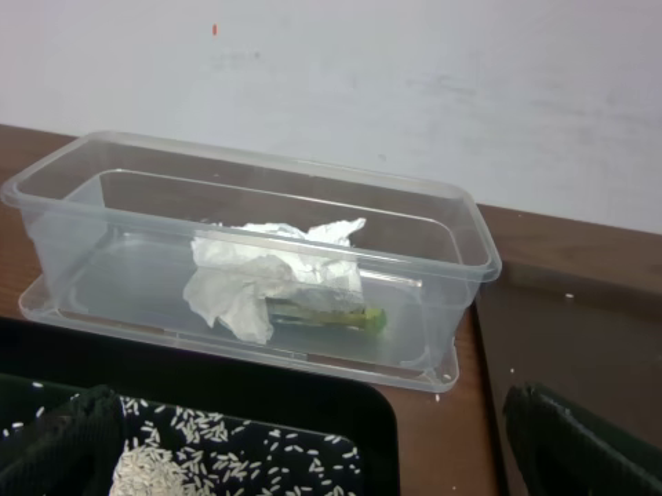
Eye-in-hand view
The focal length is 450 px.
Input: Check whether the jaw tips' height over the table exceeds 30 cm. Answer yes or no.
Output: No
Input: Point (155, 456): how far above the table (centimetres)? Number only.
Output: 0.0
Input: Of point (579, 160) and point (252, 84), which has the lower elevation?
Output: point (579, 160)
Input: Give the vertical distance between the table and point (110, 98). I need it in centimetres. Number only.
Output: 6.6
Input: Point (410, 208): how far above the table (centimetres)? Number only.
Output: 7.8
